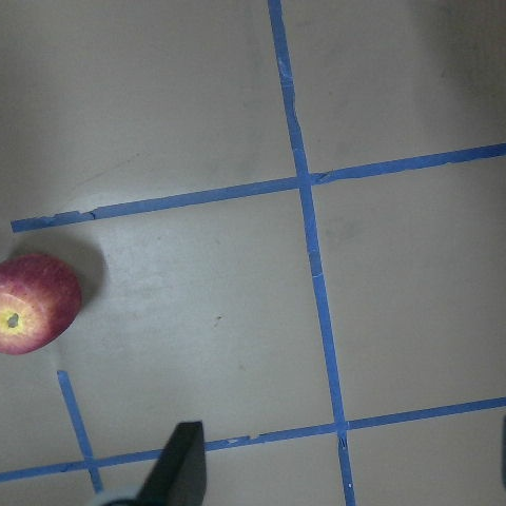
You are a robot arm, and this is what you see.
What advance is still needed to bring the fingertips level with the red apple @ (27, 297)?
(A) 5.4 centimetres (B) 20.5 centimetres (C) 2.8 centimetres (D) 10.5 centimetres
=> B
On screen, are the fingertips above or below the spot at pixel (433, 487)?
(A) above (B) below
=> A
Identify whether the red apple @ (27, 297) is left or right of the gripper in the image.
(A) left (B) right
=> A
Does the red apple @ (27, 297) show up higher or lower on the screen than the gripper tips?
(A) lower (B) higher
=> B
